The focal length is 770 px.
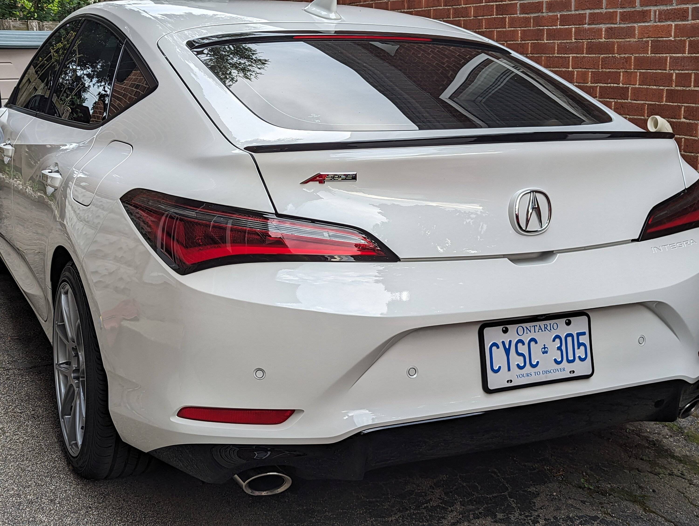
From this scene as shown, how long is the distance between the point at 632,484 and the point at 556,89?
1.40 meters

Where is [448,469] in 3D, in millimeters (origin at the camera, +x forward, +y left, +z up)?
(2695, -348, -726)

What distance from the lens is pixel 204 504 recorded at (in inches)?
97.4

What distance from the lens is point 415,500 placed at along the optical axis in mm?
2500

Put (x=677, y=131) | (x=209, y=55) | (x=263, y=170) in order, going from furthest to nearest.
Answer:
(x=677, y=131)
(x=209, y=55)
(x=263, y=170)

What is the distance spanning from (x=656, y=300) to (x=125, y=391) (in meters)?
1.46

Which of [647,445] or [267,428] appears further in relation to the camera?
[647,445]

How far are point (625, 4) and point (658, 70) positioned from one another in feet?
1.53

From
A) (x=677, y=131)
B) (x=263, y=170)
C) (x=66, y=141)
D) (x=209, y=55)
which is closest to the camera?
(x=263, y=170)

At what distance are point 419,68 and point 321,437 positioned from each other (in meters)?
1.31

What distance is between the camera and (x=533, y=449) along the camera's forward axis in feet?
9.33

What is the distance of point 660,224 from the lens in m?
2.15

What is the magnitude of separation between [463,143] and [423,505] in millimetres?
1187

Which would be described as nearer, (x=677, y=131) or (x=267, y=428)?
(x=267, y=428)

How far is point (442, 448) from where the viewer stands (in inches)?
78.6

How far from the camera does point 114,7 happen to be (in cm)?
299

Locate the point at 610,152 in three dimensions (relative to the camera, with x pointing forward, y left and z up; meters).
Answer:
(2.10, -0.71, 0.30)

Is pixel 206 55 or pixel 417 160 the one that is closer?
pixel 417 160

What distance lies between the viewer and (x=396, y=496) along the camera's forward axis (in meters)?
2.53

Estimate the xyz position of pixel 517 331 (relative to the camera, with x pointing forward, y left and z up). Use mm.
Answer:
(1965, -431, -175)

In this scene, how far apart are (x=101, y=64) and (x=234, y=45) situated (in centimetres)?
70

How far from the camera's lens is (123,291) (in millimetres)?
2059

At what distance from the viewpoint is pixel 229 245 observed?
1847 millimetres
